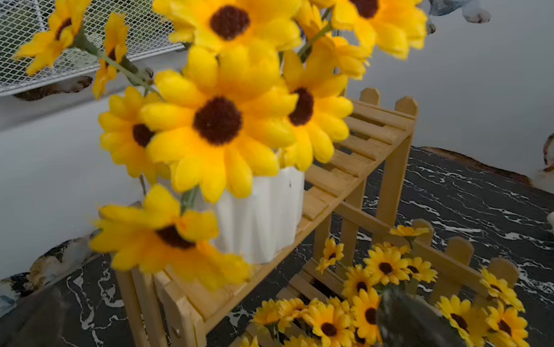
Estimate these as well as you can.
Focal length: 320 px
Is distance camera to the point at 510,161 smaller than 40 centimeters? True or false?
false
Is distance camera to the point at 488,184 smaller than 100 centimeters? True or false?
true
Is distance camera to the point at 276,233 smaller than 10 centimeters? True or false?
false
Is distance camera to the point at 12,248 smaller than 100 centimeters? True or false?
true
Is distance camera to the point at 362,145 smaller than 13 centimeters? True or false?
false
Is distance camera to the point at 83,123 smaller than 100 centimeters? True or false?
true
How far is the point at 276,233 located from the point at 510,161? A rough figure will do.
80 centimeters
